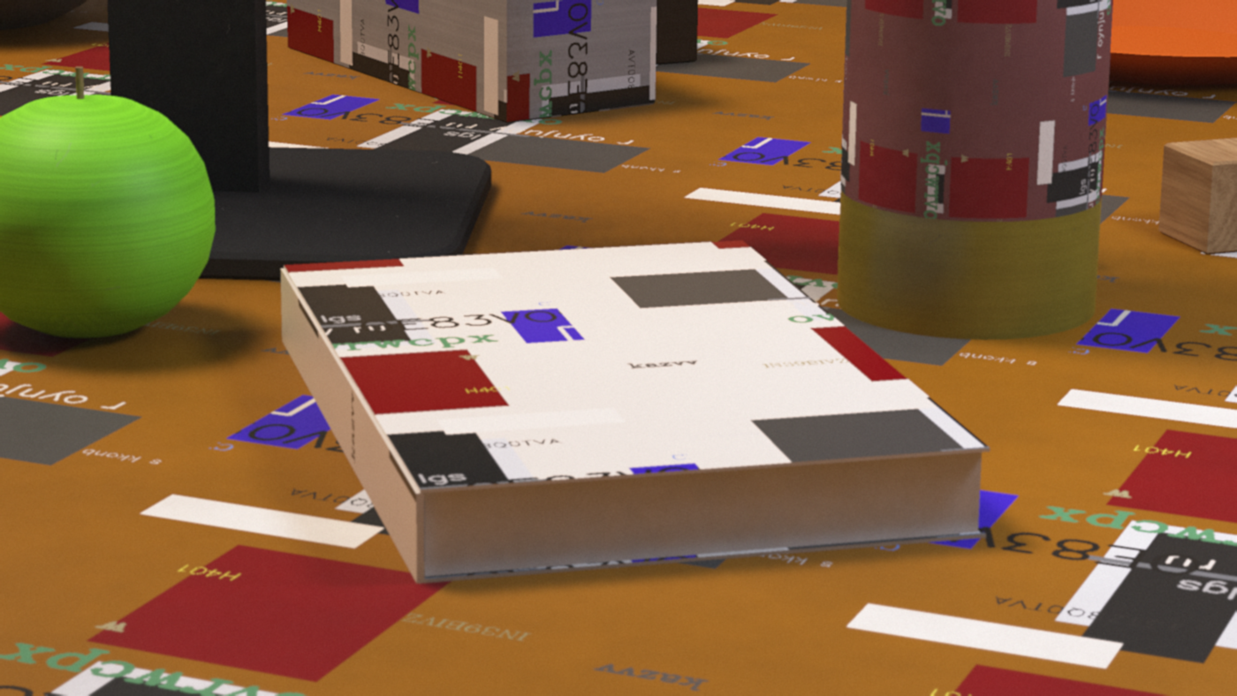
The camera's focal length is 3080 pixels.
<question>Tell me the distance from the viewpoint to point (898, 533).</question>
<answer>~824 millimetres</answer>
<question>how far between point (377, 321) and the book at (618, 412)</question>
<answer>~114 millimetres</answer>
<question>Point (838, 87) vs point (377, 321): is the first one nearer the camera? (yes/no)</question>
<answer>No</answer>
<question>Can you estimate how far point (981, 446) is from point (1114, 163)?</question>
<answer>~465 millimetres</answer>
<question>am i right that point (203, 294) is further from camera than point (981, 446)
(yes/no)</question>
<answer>Yes</answer>
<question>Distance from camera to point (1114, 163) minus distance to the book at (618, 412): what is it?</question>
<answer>~416 millimetres</answer>
